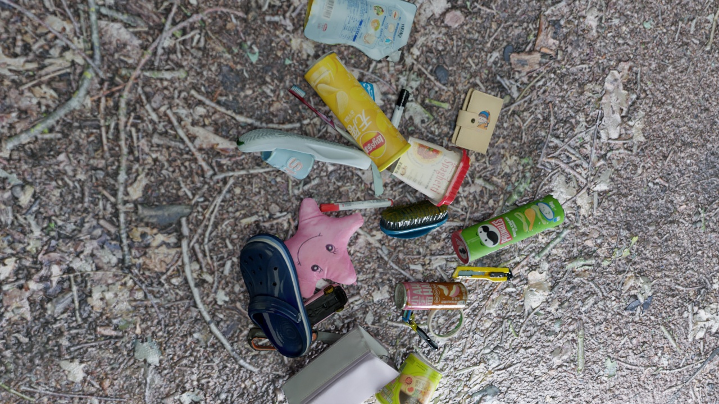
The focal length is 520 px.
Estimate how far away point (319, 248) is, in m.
0.925
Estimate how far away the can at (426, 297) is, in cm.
107.6
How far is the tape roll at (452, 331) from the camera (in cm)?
113.0
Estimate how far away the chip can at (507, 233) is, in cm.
108.2
